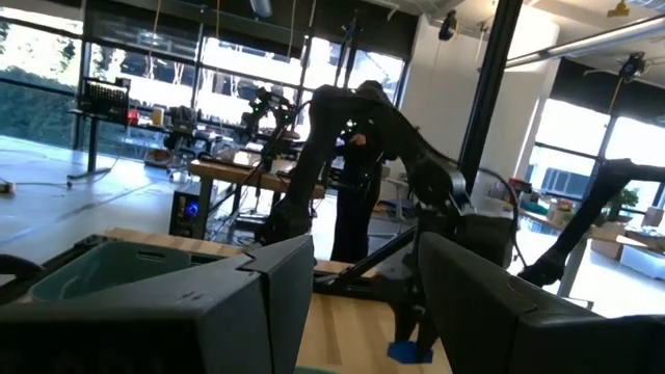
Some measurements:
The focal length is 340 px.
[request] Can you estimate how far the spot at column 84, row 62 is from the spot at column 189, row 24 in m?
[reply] 1.31 m
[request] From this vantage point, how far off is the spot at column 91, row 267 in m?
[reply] 0.52 m
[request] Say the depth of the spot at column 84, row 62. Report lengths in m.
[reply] 3.97 m
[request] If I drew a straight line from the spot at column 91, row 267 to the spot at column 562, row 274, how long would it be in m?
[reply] 0.92 m
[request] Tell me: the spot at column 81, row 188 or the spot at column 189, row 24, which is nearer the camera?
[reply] The spot at column 81, row 188
